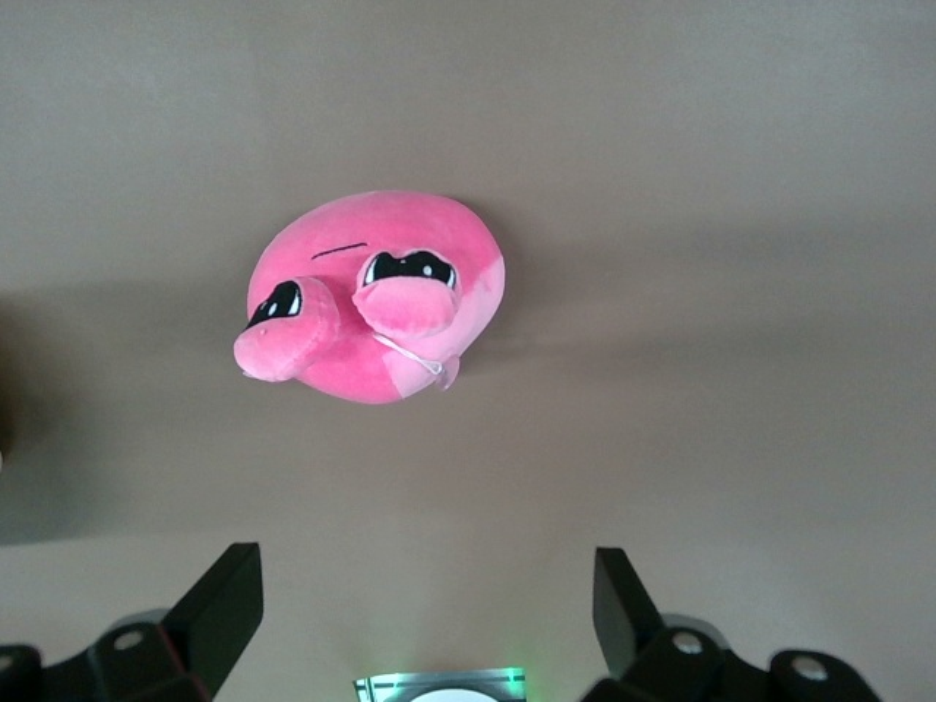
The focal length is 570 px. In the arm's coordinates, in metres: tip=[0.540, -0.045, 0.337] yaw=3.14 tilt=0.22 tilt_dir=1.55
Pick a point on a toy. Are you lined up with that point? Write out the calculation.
Toy: at (378, 285)
Going straight down, the gripper lands at: (450, 347)
Error right in the picture ≈ -0.035 m
Error up in the picture ≈ 0.048 m
Picture right, in the arm's axes = (cos(yaw), sin(yaw)) = (cos(3.14), sin(3.14)) = (-1.000, 0.002)
Picture up, in the arm's axes = (-sin(yaw), cos(yaw)) = (-0.002, -1.000)
Move = error right · picture right + error up · picture up = -0.035 · (-1.000, 0.002) + 0.048 · (-0.002, -1.000) = (0.035, -0.048) m
Goal = tip + move = (0.540, -0.045) + (0.035, -0.048) = (0.575, -0.093) m
Distance to move = √(0.035² + (-0.048)²) = 0.059 m
Lined up (within 0.02 m)? 0.059 ≥ 0.02, so no
